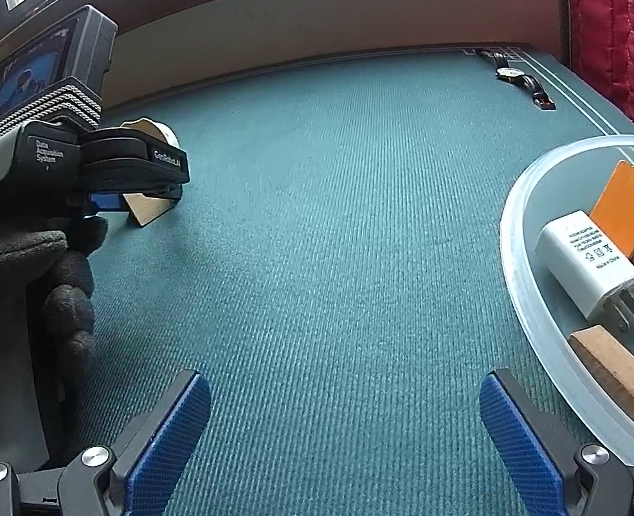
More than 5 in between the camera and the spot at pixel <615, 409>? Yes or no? No.
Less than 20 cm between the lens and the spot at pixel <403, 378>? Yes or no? Yes.
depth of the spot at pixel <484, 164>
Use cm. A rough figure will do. About 24 cm.
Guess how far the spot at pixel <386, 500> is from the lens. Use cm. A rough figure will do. About 11 cm.
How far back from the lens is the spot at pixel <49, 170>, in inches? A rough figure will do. About 5 in.
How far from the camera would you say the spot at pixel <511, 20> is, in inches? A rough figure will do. About 17 in.
